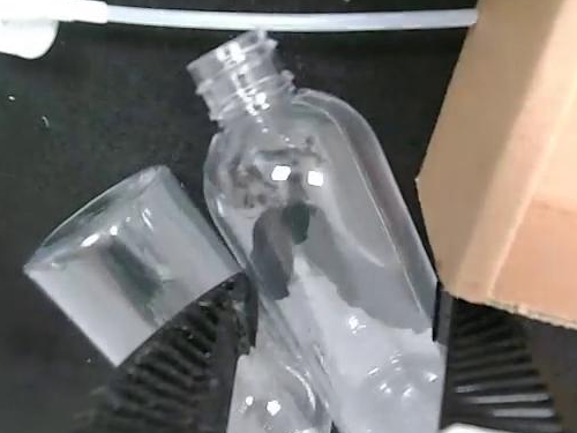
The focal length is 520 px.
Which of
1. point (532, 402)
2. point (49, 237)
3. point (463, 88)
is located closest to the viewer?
point (532, 402)

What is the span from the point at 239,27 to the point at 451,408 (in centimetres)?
9.4

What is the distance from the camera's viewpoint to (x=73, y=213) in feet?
0.518

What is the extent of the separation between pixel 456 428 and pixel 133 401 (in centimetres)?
5.3

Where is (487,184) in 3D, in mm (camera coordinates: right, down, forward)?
(33, -5, 86)

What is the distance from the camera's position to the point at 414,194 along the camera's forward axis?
0.466ft

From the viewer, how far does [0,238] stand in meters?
0.165

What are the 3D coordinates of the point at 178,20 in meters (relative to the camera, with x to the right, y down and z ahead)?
(-0.026, -0.047, 0.126)

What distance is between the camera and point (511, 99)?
3.37 inches

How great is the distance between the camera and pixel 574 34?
75 millimetres

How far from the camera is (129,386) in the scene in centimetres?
9.3

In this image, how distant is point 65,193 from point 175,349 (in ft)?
0.245

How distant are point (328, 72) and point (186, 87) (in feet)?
0.121

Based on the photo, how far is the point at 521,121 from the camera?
0.264 feet

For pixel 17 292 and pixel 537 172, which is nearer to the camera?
pixel 537 172

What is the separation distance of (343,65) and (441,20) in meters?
0.024

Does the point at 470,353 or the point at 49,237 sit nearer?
the point at 470,353

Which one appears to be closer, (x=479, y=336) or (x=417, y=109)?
(x=479, y=336)

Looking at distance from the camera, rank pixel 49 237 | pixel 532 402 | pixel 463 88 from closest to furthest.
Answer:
1. pixel 532 402
2. pixel 463 88
3. pixel 49 237

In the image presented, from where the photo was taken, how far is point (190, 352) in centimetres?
10.3

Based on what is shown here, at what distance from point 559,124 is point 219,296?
0.074 m

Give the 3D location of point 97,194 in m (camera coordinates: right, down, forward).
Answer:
(-0.055, -0.006, 0.153)

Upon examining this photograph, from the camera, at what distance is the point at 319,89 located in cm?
13.1
